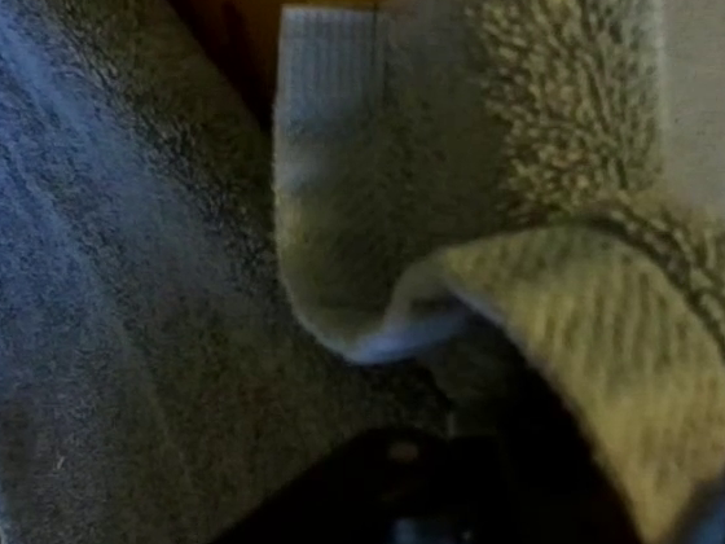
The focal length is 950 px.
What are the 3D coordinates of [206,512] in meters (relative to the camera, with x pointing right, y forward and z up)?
(-0.042, 0.261, -0.065)

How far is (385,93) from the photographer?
18.5cm

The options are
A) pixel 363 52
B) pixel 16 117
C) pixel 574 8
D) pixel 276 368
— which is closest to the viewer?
pixel 574 8

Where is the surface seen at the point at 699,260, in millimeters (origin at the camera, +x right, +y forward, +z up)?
(49, 135, 2)

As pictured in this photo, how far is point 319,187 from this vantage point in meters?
0.19

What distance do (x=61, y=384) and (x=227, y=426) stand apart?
0.365 feet

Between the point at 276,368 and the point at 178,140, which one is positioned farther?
the point at 178,140

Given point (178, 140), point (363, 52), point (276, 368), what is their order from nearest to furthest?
1. point (363, 52)
2. point (276, 368)
3. point (178, 140)

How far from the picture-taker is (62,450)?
34.3cm

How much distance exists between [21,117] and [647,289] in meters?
0.26

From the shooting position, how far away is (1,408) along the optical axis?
0.39 meters

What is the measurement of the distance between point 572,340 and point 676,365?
0.047ft

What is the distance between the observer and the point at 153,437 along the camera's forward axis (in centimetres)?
28.8

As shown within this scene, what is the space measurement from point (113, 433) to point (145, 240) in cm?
7.0

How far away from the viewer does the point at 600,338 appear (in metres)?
0.13

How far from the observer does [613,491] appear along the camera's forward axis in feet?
0.35

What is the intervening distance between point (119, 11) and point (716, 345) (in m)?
0.22

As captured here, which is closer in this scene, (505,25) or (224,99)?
(505,25)

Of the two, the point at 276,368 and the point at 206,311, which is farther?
the point at 206,311

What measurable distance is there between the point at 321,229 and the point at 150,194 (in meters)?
0.10

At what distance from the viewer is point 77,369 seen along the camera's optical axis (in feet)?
1.09

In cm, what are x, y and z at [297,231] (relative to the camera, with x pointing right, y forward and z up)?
(-1.3, 19.3, 0.8)

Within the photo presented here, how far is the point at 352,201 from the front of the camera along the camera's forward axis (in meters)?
0.19
